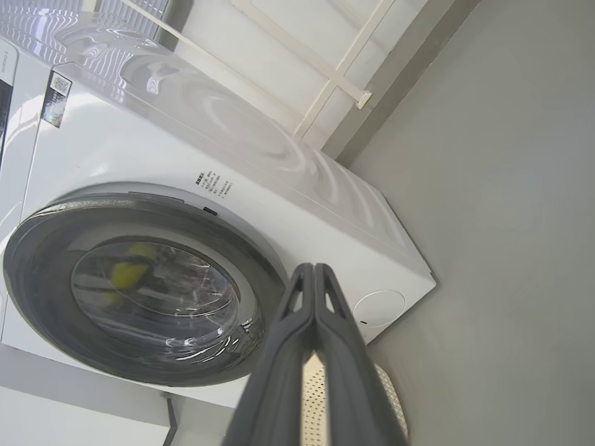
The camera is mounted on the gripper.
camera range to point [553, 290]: 399 millimeters
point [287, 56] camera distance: 1015 millimeters
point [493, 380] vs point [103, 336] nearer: point [493, 380]
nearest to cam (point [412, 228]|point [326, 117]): point [412, 228]
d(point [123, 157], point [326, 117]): 860 millimeters
